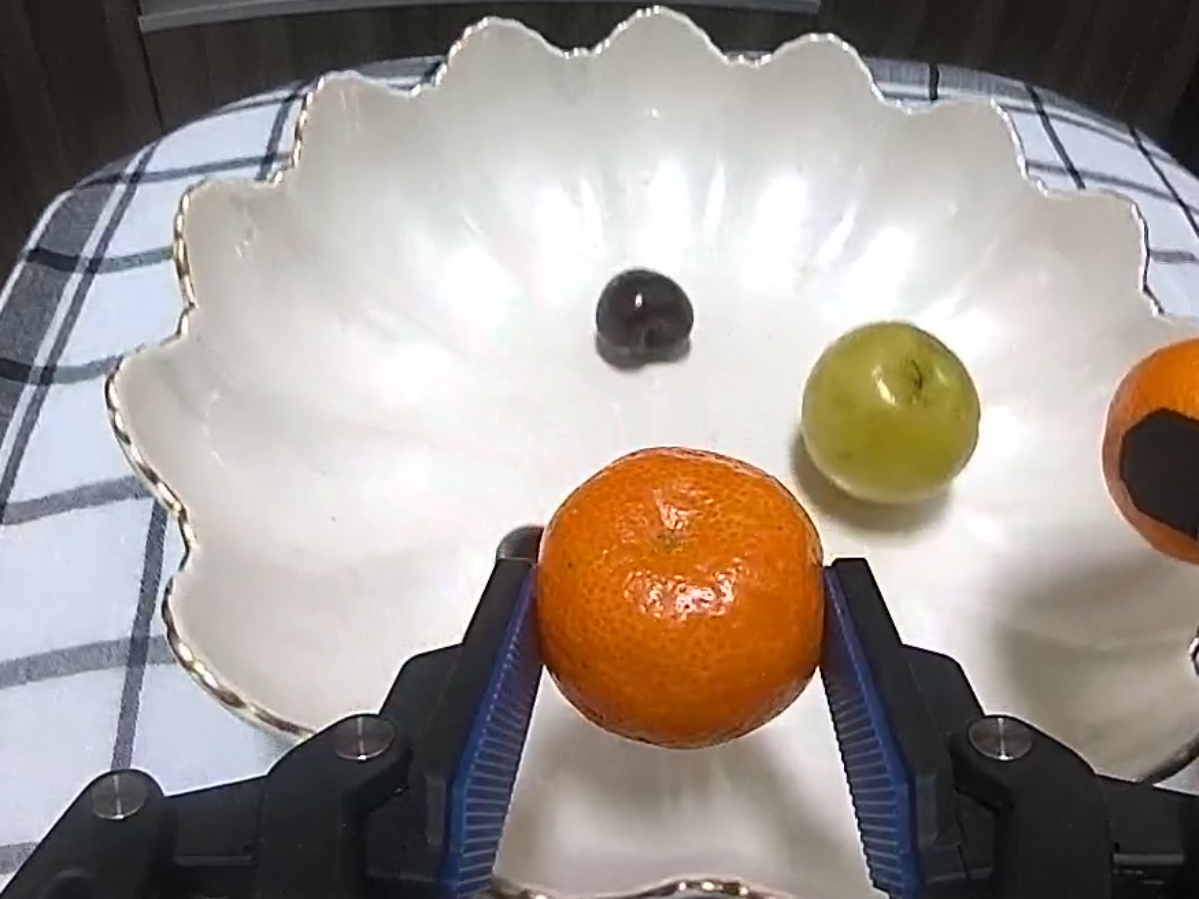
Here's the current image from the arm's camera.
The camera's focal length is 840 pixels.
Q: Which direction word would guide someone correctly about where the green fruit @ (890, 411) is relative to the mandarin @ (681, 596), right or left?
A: Right
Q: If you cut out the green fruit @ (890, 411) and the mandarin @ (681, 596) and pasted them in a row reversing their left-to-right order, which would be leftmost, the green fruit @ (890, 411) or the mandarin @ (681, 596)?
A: The green fruit
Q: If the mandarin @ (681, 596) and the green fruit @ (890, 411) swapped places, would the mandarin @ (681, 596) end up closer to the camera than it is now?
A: No
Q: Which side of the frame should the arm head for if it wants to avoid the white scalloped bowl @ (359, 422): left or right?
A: Right
